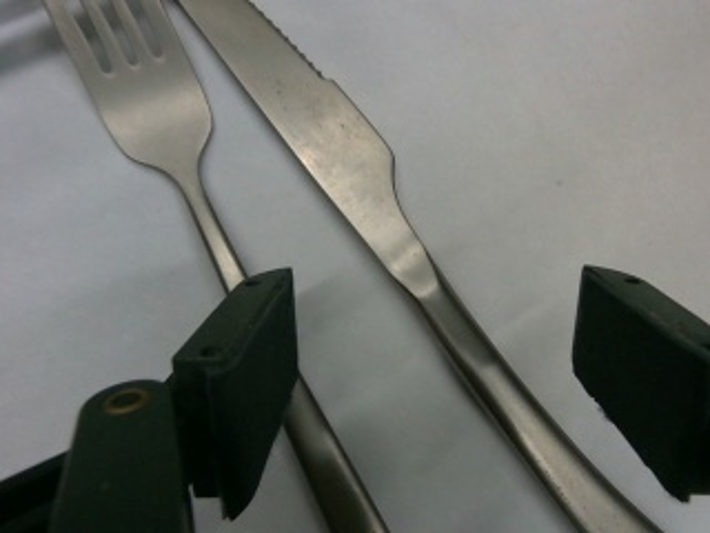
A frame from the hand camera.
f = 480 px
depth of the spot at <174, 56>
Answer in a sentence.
The spot at <174, 56> has a depth from the camera of 123 millimeters.
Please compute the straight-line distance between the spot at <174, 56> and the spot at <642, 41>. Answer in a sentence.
The spot at <174, 56> and the spot at <642, 41> sit about 137 millimeters from each other.
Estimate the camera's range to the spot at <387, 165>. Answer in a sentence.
The camera depth at the spot at <387, 165> is 125 millimeters.
